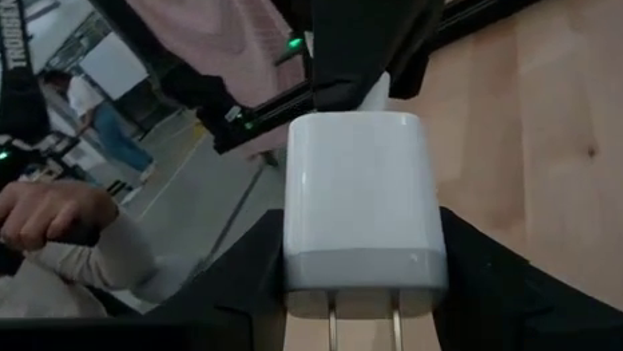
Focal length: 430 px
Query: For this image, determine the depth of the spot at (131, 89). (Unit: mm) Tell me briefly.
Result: 4444 mm.
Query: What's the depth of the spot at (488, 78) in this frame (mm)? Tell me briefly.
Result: Its depth is about 380 mm.
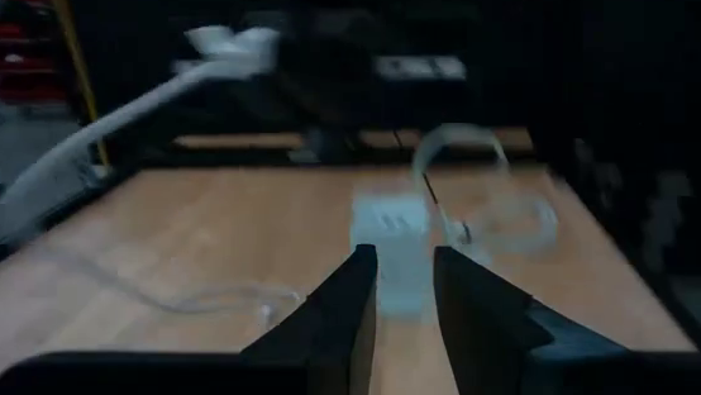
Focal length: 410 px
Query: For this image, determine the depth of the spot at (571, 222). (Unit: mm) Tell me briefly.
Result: 543 mm.
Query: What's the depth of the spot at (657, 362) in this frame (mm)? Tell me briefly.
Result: Its depth is about 34 mm.
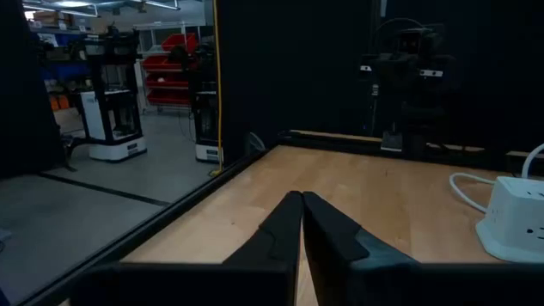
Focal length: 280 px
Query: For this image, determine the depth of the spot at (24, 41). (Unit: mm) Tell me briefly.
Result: 2544 mm.
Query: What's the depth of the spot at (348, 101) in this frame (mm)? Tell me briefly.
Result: Its depth is about 1188 mm.
